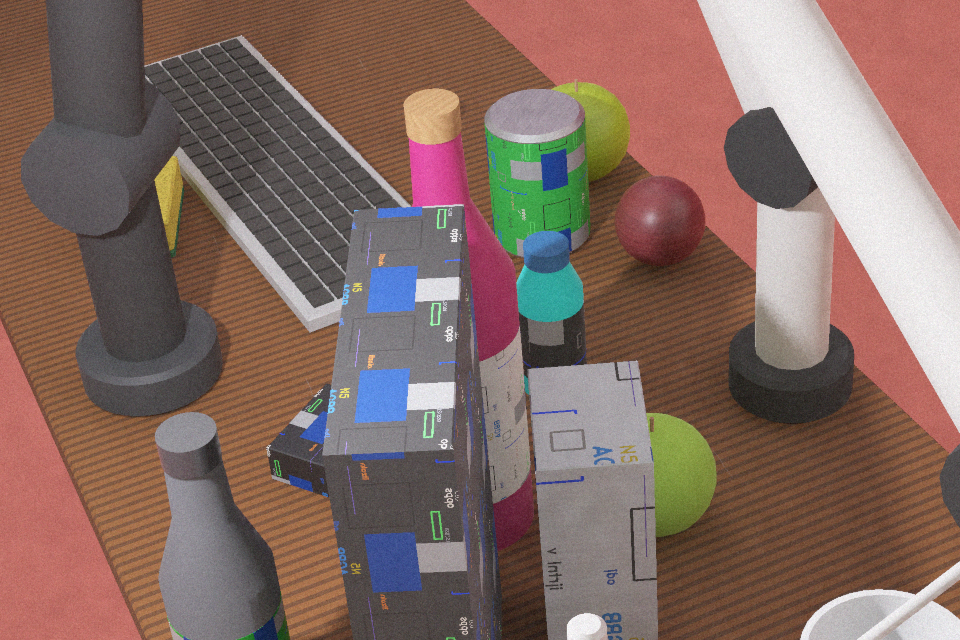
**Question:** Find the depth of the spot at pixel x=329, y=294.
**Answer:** 134 centimeters

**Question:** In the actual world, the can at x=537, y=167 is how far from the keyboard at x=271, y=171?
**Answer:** 26 centimeters

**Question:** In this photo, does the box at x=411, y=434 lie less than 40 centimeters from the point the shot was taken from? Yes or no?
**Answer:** No

